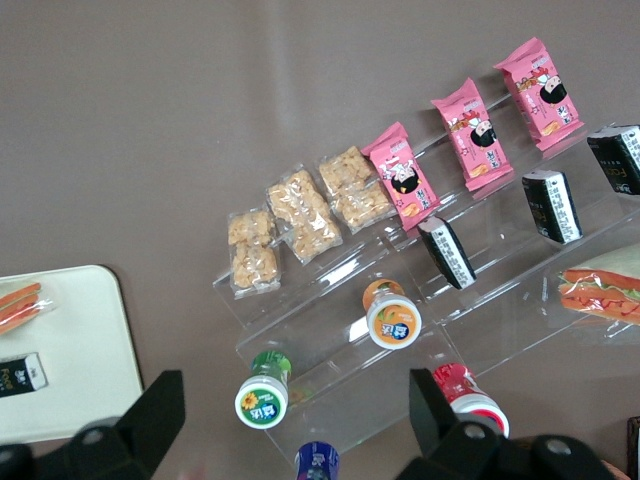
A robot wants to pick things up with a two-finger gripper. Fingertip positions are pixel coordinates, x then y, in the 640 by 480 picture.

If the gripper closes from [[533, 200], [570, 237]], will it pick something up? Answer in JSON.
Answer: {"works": false, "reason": "too_narrow"}

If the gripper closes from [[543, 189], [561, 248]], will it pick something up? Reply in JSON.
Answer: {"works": false, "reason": "too_narrow"}

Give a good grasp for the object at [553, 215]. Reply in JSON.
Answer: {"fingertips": [[521, 216], [578, 211]]}

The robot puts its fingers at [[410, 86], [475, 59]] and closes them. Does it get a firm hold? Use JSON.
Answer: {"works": false, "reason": "misses"}

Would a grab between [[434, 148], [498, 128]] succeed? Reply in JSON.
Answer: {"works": true}

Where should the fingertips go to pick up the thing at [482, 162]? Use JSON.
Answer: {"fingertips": [[440, 167], [500, 129]]}

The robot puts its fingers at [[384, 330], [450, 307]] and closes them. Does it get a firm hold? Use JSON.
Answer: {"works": false, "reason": "finger_hits_object"}

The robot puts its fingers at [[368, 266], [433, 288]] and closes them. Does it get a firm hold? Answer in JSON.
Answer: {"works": false, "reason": "slips"}

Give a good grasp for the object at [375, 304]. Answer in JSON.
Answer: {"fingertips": [[359, 327], [423, 302]]}

